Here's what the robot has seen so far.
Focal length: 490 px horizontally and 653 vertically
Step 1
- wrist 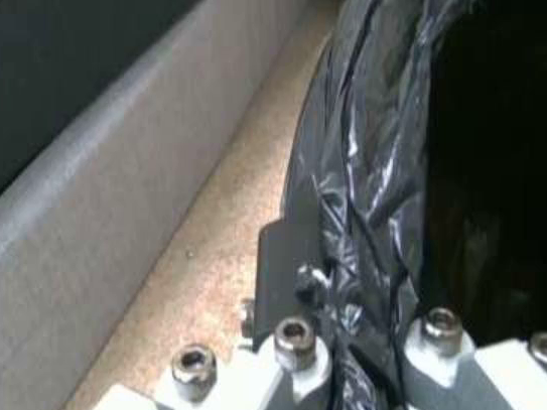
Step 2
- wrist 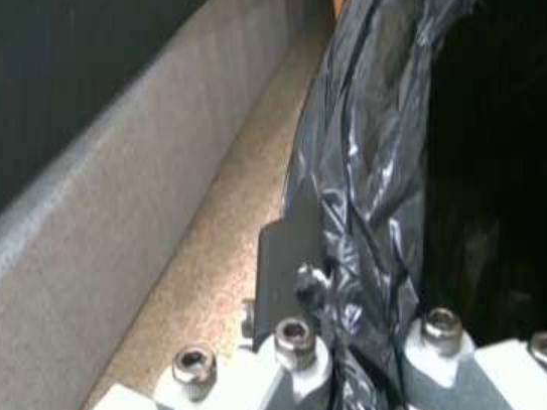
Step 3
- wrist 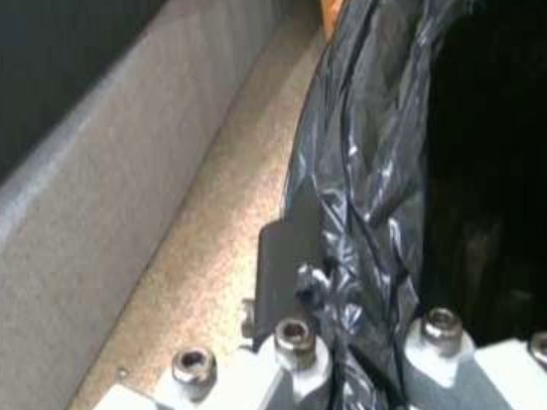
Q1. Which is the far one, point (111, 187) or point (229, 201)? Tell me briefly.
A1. Looks like point (229, 201).

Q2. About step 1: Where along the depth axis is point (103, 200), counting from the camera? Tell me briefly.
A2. Roughly 53.4 centimeters.

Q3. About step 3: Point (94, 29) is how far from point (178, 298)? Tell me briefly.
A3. About 23.8 centimeters.

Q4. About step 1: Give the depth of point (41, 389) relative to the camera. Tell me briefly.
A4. Around 51.6 centimeters.

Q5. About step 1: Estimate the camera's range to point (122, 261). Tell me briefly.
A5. Depth: 58.4 centimeters.

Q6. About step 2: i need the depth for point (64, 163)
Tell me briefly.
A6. About 43.7 centimeters from the camera.

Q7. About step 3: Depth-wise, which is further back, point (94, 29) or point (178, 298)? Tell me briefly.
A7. That would be point (178, 298).

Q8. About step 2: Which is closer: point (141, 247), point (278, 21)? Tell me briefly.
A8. I'd say point (141, 247).

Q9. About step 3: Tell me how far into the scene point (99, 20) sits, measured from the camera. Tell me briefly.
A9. About 45.2 centimeters.

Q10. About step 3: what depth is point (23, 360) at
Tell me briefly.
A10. It's roughly 44.7 centimeters from the lens.

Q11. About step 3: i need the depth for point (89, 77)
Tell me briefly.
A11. Point (89, 77) sits about 45.9 centimeters away.

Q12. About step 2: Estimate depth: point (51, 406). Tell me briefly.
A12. 47.6 centimeters or so.

